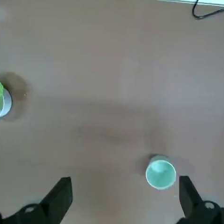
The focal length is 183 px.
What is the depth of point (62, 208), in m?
0.126
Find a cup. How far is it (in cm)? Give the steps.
Pixel: (161, 173)
Edge pixels: (147, 181), (171, 164)
Span in the image = sqrt((171 - 147)**2 + (181 - 164)**2) = 29 px
Actual span ~ 8.5 cm
Depth = focal length * actual span / span in the image = 183 * 8.5 / 29 = 53.6 cm
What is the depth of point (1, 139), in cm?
58.6
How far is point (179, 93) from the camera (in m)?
0.532
